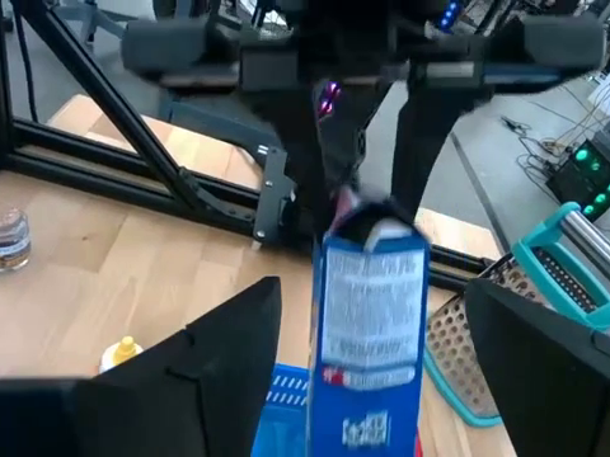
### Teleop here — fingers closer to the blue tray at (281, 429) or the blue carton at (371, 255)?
The blue carton

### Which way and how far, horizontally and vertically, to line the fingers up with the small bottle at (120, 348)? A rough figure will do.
Left: 16 cm / down: 12 cm

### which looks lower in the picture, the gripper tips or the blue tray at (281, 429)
The blue tray at (281, 429)

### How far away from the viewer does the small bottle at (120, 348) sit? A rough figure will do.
About 27 cm

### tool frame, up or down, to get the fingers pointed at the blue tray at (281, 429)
Down

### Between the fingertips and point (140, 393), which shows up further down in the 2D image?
Point (140, 393)

